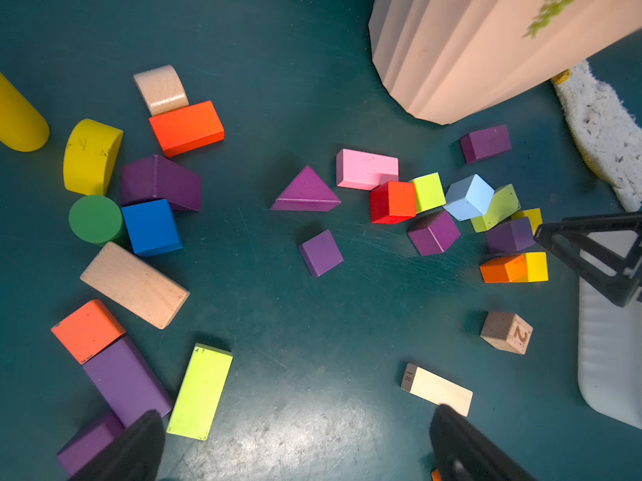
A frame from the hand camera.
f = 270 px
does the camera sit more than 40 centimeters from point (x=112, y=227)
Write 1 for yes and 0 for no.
0
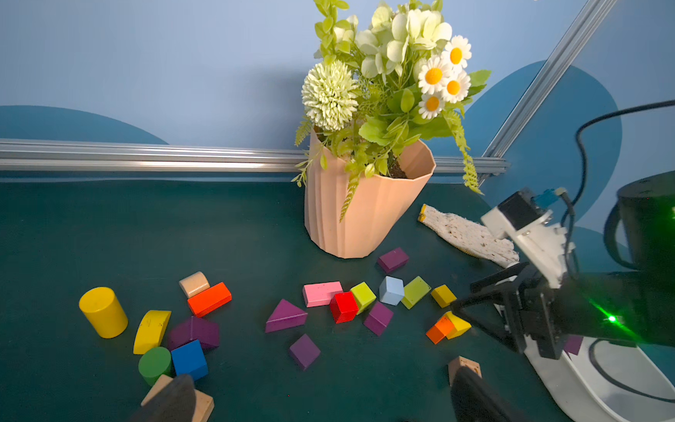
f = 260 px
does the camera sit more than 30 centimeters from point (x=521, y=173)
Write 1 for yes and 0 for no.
1
